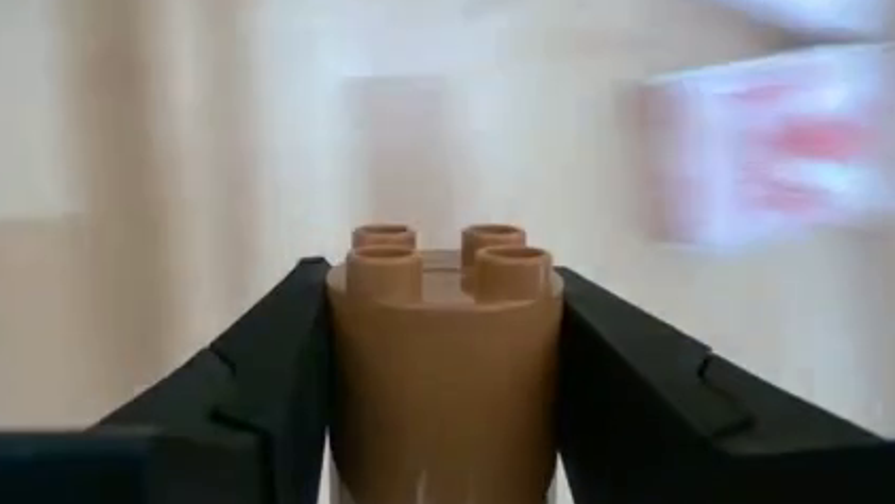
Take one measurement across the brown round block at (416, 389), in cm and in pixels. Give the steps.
Actual size ≈ 2.7 cm
Opposite edges: (336, 389), (553, 389)
Size in the image = 553 - 336 = 217 px
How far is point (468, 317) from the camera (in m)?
0.079
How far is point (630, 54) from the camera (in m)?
0.265
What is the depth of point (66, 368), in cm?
21.0
